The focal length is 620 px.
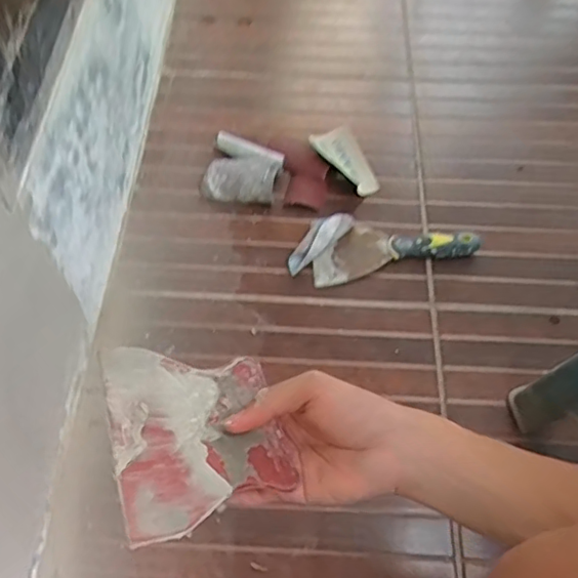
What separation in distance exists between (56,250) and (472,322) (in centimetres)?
45.9

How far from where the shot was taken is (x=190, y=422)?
0.38 metres

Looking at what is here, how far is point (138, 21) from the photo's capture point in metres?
0.83

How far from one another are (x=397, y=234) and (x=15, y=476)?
50.6cm

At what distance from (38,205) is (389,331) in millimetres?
399

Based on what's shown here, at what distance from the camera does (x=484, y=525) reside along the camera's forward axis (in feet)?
1.20

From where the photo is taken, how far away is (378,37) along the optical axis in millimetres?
967

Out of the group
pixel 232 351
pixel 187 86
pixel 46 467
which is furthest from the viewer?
pixel 187 86

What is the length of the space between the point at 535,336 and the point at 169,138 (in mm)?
541

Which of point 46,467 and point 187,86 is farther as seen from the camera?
point 187,86

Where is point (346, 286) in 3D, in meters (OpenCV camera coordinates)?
(0.069, -0.003, 0.733)

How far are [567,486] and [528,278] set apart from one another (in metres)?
0.44

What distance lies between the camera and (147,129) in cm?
86.9

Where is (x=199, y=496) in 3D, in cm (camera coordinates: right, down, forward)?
(-5.1, 11.7, 34.6)

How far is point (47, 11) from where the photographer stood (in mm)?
547

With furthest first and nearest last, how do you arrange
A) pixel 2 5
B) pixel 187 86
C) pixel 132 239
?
pixel 187 86 → pixel 132 239 → pixel 2 5

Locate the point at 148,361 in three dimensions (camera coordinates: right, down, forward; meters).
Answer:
(-0.090, 0.046, 0.393)

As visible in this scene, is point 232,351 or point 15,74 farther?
point 232,351

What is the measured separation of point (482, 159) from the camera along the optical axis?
84.8 cm

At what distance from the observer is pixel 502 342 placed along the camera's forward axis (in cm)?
70.5

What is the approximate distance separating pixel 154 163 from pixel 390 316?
0.38m

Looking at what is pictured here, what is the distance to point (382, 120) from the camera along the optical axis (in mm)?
900

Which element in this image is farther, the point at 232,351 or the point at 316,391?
the point at 232,351
